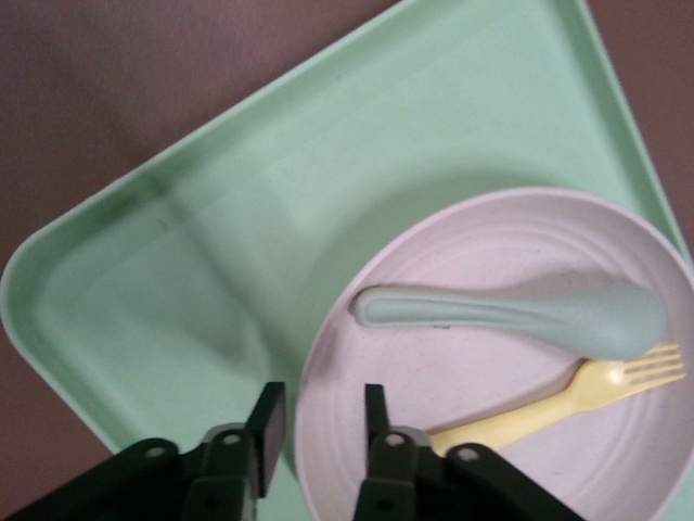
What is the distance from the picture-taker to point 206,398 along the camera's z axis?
0.179 m

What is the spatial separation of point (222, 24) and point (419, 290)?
0.132 meters

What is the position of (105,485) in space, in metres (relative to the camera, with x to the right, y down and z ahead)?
(-0.056, 0.051, 0.096)

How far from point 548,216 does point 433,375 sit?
87 mm

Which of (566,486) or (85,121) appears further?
(566,486)

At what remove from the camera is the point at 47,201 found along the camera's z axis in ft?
0.527

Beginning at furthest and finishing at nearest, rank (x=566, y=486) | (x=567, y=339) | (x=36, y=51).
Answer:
(x=566, y=486) → (x=567, y=339) → (x=36, y=51)

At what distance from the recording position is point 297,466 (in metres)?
0.161

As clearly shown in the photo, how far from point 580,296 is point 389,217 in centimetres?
9.2

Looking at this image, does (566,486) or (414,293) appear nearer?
(414,293)

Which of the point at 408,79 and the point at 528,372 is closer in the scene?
the point at 408,79

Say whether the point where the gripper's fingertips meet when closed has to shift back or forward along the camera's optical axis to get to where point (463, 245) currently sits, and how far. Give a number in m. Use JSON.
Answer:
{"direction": "forward", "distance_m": 0.019}

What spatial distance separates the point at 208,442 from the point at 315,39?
0.153m

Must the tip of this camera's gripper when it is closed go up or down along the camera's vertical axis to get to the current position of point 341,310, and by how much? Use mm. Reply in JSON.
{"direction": "up", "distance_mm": 44}

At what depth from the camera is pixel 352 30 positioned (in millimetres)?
170

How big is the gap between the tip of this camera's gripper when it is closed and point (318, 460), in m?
0.023

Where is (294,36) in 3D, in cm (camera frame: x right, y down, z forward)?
(-2.2, -9.1, 16.7)

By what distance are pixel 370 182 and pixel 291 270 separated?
5.0 centimetres

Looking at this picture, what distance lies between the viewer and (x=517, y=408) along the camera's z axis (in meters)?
0.203

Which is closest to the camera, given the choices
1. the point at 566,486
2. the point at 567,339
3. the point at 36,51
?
the point at 36,51

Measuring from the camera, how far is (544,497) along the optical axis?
9.4cm

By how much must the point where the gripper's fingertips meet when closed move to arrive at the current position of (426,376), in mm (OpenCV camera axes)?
(45, -11, 29)

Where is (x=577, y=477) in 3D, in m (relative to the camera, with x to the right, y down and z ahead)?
(0.116, 0.108, 0.212)

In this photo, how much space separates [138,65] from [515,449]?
0.787 feet

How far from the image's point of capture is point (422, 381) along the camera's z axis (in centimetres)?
19.3

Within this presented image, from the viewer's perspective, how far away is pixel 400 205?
18.2cm

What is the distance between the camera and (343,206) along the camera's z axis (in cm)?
17.7
